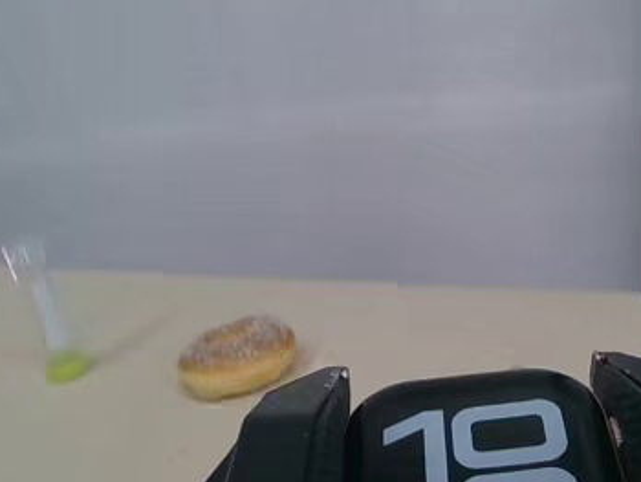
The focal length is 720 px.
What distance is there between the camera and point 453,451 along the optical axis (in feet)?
0.271

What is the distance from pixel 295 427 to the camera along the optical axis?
0.244ft

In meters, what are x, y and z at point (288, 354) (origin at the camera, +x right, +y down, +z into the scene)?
(-0.025, 0.091, 0.574)

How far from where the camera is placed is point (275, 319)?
601mm

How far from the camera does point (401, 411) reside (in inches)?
3.55

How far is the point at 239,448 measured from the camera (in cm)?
7.3

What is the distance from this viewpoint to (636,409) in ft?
0.259

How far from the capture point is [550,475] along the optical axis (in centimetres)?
7.7

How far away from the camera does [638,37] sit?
702 mm

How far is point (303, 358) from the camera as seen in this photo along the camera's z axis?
1.936 ft
